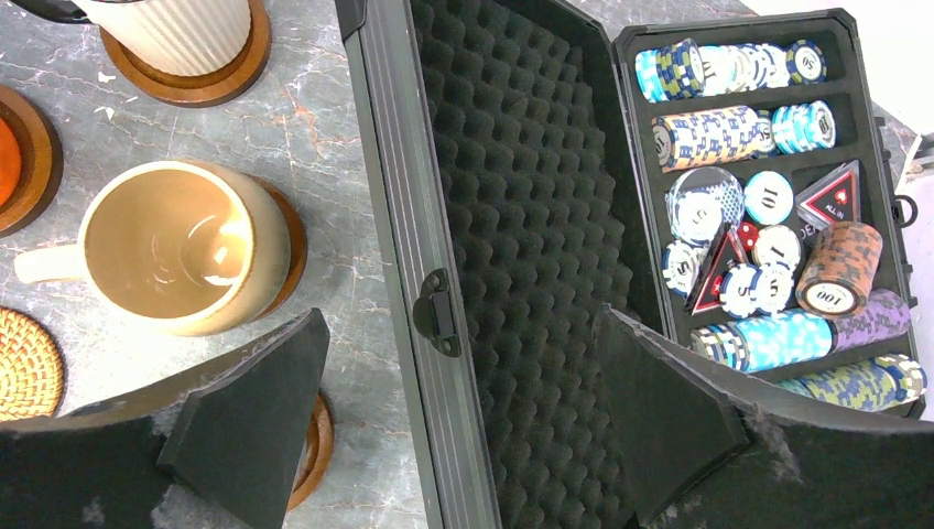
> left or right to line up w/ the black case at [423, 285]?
left
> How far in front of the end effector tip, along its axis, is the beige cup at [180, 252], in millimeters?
Around 118 millimeters to go.
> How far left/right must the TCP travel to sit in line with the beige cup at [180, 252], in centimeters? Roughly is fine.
Approximately 18 centimeters left.
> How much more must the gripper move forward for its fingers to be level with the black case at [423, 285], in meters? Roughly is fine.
About 0.03 meters along the axis.
